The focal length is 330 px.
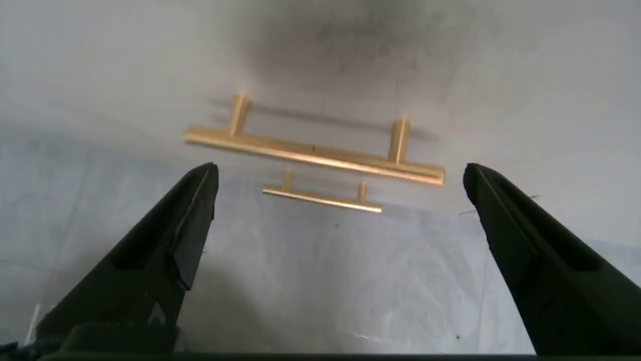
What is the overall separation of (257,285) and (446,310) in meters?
0.35

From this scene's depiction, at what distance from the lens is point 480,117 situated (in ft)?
0.59

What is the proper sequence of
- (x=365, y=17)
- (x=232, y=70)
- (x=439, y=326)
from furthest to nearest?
(x=439, y=326) → (x=232, y=70) → (x=365, y=17)

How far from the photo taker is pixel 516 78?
141 mm

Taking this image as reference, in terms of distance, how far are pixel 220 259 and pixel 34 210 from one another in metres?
0.39

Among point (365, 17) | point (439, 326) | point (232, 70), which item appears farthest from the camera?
point (439, 326)

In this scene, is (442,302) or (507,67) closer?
(507,67)

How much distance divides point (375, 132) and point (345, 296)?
0.45 metres

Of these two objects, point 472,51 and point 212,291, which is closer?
point 472,51

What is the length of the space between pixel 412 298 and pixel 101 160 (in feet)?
2.14

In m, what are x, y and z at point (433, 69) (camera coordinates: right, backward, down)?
(0.049, -0.142, -0.048)

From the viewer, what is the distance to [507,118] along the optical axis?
176 mm

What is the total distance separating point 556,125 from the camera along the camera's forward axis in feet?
0.57

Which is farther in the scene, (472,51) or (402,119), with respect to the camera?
(402,119)

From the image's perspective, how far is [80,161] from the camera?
64.4 cm

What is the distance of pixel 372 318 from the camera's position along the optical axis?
593 mm

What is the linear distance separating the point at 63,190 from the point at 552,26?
792mm

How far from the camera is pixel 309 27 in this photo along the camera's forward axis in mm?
127

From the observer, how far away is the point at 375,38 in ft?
0.42

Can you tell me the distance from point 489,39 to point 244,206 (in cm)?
54.2

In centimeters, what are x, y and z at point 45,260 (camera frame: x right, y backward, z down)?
(-52.5, -62.1, 15.3)

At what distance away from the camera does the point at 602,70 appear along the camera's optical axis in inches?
5.04

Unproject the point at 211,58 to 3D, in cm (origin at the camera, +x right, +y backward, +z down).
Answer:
(-5.5, -16.5, -6.1)
